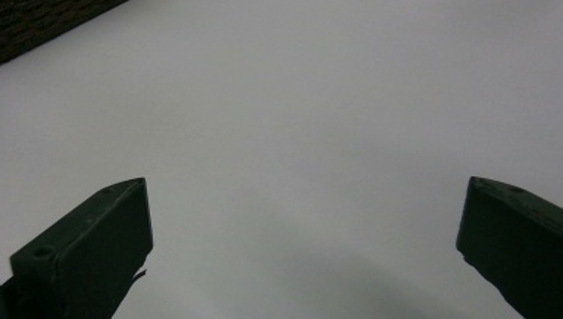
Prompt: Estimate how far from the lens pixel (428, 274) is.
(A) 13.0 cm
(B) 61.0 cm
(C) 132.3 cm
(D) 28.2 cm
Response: (A) 13.0 cm

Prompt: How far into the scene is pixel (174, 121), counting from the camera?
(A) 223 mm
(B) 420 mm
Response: (A) 223 mm

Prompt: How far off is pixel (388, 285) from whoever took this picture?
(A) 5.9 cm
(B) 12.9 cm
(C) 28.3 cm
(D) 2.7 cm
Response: (B) 12.9 cm

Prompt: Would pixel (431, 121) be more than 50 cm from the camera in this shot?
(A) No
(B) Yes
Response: (A) No

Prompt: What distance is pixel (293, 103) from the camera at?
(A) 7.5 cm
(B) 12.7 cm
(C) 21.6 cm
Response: (C) 21.6 cm

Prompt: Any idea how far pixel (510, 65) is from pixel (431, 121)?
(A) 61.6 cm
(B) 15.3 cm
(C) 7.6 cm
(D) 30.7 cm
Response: (C) 7.6 cm

